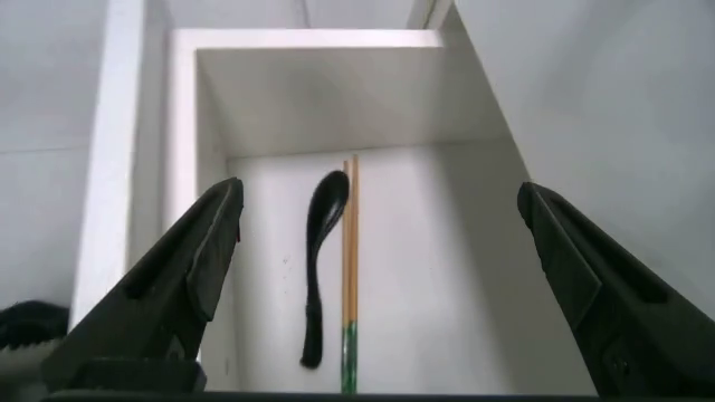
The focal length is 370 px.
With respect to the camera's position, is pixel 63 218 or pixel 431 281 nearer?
pixel 431 281

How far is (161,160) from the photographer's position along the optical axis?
206 millimetres

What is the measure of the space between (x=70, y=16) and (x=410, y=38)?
99.8cm

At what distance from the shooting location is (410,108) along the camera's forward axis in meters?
0.345

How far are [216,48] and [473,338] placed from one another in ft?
0.986

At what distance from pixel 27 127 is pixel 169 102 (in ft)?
2.486

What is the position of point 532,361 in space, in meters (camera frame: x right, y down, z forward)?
(0.143, 0.131, 0.293)

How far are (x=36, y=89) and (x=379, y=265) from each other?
0.895 meters

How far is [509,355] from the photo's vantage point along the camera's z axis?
0.966 feet

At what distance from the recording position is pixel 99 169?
16.3cm

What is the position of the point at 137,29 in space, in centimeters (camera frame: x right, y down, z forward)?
(-12.4, -9.7, 20.3)

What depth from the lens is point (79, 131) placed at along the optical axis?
74.3 centimetres

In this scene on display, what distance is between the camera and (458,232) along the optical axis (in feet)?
1.128

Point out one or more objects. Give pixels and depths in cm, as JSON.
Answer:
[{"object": "glossy black spoon", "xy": [313, 264], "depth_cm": 32.0}]

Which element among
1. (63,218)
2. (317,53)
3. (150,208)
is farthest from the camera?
(63,218)

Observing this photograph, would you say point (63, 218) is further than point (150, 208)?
Yes

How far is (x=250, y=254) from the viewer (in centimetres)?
32.1

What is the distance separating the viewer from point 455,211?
0.354 m
